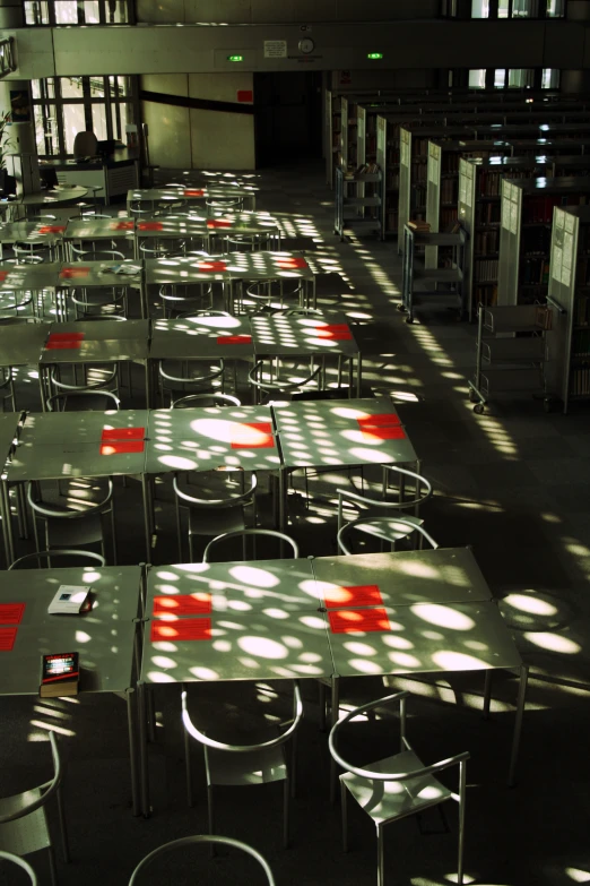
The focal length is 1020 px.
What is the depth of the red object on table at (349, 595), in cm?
493.0
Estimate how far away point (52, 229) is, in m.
12.797
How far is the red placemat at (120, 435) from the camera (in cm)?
670.7
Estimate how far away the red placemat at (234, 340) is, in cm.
846.9
